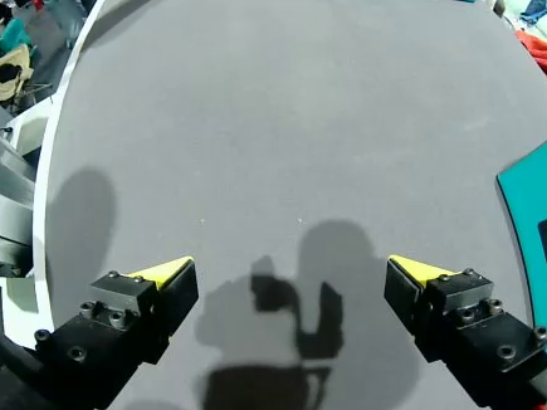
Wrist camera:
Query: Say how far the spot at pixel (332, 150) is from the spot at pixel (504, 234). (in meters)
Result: 0.246 meters
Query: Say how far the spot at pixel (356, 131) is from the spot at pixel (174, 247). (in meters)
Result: 0.236 meters
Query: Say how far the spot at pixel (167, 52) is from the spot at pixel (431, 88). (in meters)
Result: 0.399 meters
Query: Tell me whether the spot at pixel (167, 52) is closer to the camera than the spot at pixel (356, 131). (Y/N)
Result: N
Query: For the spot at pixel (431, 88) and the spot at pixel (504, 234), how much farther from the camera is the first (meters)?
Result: 0.060 meters
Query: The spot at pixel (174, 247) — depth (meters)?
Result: 0.264 meters
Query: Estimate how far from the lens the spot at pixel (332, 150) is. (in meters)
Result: 0.280 meters
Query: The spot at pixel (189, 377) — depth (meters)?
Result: 0.226 meters
